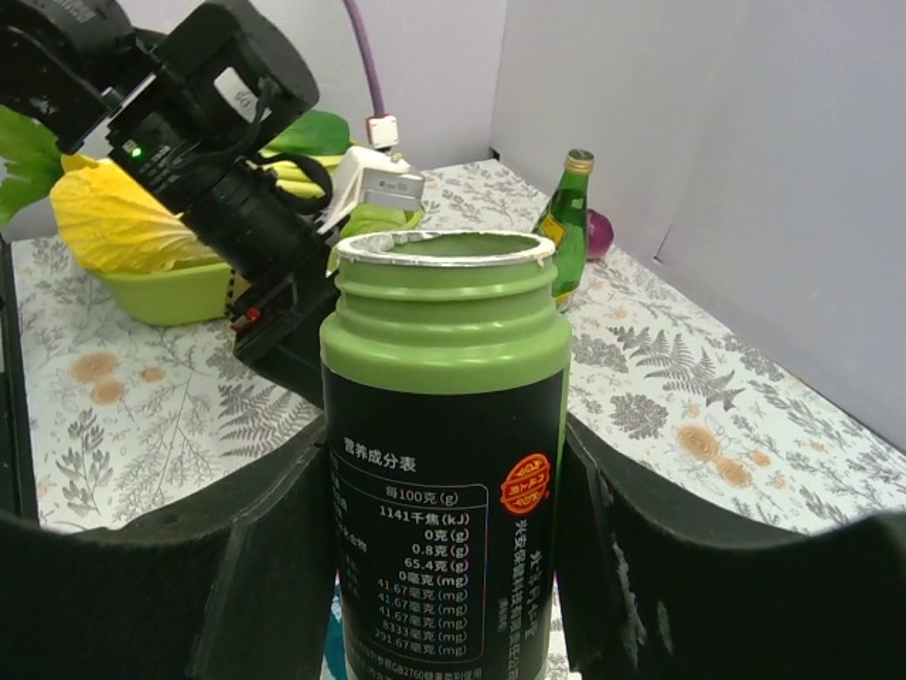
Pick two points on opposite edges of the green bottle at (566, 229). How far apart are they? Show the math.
Physical span ~ 5.1 cm
Endpoints: (537, 227), (586, 231)
Apparent span = sqrt((586 - 537)**2 + (231 - 227)**2) = 49 px
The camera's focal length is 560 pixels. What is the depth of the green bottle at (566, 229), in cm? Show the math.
Distance = focal length * physical span / apparent span = 560 * 5.1 / 49 = 58.3 cm
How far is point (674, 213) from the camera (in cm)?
71.7
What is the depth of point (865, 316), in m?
0.560
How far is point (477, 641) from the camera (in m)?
0.106
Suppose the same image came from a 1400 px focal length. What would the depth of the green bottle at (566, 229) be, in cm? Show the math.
Distance = focal length * physical span / apparent span = 1400 * 5.1 / 49 = 145.7 cm
